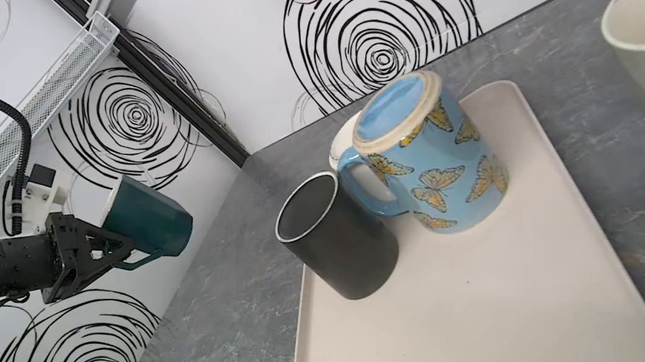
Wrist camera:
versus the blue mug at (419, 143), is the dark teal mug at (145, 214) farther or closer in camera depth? farther
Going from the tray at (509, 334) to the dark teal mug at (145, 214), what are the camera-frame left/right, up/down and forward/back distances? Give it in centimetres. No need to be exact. 32 cm to the left, 8 cm up and 24 cm forward
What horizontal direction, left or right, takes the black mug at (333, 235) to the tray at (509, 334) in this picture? right
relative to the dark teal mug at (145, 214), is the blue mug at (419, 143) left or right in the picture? right
